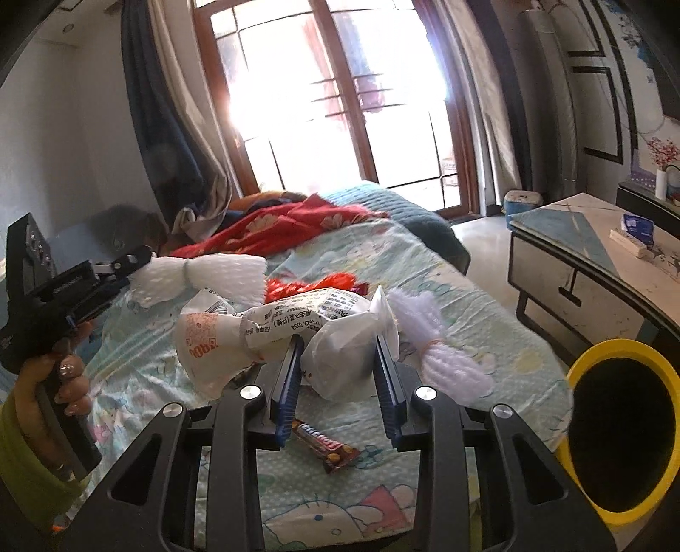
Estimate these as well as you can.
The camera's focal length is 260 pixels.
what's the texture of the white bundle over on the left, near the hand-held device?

it's a bumpy, net-like foam texture.

Which of the red blanket at (276, 225) and the brown candy bar wrapper at (327, 446) is at the greater distance from the camera?

The red blanket.

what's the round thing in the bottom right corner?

a bin with a yellow rim

Okay, the sheet at (468, 306) versus the surface at (304, 338): which one's closer to the camera?

The surface at (304, 338).

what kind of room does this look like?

a bedroom or living room at home

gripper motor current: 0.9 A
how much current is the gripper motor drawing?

0.9 A

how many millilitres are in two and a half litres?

there are 2,500 millilitres in two and a half litres.

Work out how far the crumpled white printed plastic bag at (299, 316) is from the camera's viewpoint.

Roughly 126mm.

